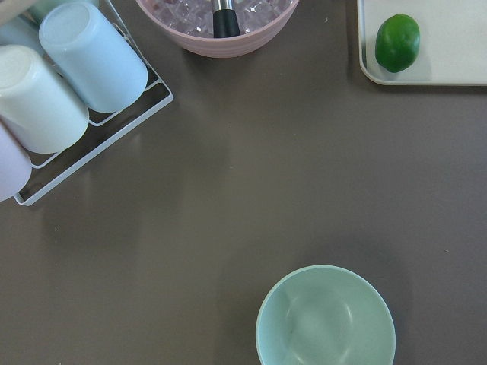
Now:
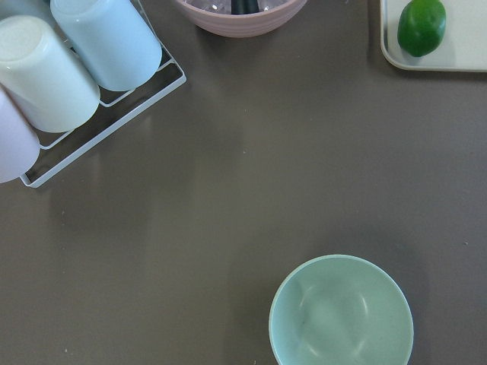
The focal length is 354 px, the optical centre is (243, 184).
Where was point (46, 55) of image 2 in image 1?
[35, 82]
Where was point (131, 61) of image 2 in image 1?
[117, 84]
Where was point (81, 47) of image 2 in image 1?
[69, 73]
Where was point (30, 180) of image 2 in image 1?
[23, 198]
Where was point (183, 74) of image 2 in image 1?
[170, 93]
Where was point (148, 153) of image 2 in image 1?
[138, 170]
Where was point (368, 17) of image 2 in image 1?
[347, 35]
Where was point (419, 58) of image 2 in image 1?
[396, 74]
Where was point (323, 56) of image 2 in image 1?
[304, 73]
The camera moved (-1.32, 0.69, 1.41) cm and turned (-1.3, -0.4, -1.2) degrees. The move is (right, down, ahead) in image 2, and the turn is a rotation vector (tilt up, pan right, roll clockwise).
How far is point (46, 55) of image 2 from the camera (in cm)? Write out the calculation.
Same point in image 1: (35, 82)
Lens distortion: small
Without the rotation = (35, 82) rotated by (1.3, 0.4, 1.2) degrees = (39, 69)
Parallax in y = 69 - 55 = 14 px
Pixels from centre = 69 - 184 = -115 px
Depth = (focal length * move down - pixels from centre * move ahead) / parallax = (354 * 0.69 - (-115) * 1.41) / 14 = (244.26 - (-162.15)) / 14 = 406.41 / 14 = 29.0 cm
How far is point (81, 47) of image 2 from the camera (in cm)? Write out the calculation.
Same point in image 1: (69, 73)
Lens distortion: small
Without the rotation = (69, 73) rotated by (1.3, 0.4, 1.2) degrees = (73, 61)
Parallax in y = 61 - 47 = 14 px
Pixels from centre = 61 - 184 = -123 px
Depth = (focal length * move down - pixels from centre * move ahead) / parallax = (354 * 0.69 - (-123) * 1.41) / 14 = (244.26 - (-173.43)) / 14 = 417.69 / 14 = 29.8 cm
